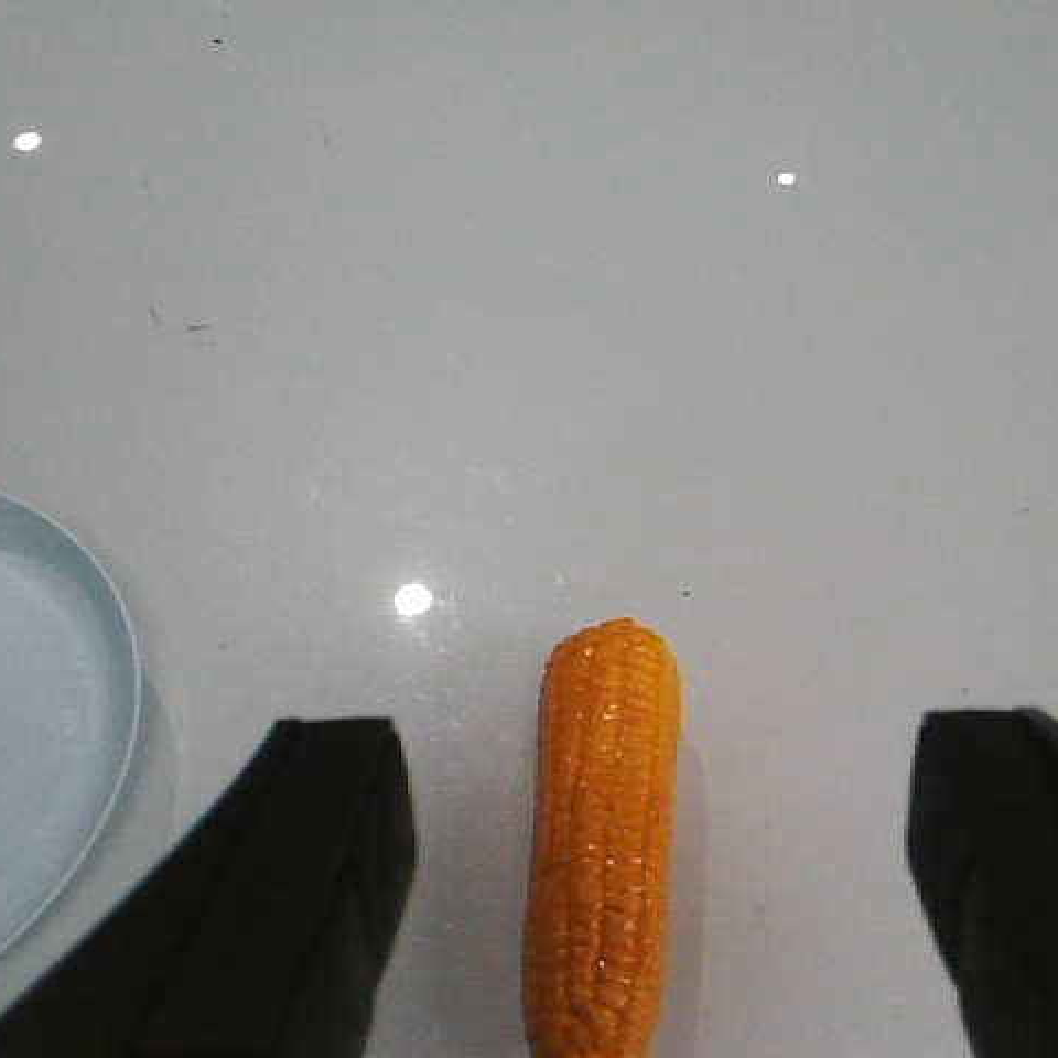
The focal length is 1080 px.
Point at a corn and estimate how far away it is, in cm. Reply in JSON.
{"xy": [609, 706], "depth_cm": 31.9}
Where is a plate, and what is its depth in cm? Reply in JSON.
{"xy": [36, 644], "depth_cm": 37.8}
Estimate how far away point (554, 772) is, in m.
0.313
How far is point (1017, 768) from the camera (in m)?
0.096
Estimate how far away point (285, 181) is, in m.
0.525
